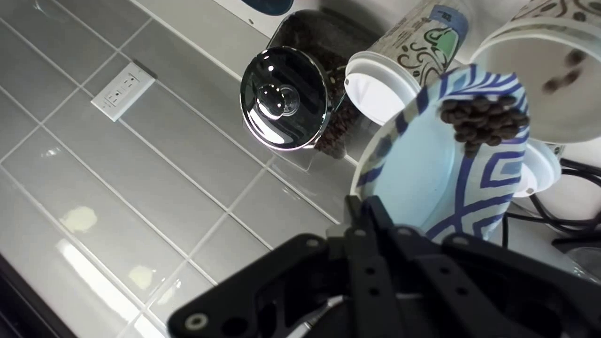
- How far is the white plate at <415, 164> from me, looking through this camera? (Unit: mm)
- The camera is 199 millimeters from the white plate at <415, 164>.
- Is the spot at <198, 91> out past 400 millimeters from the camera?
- yes
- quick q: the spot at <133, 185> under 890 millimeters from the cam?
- yes
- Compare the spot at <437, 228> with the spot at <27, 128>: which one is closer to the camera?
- The closer one is the spot at <437, 228>.
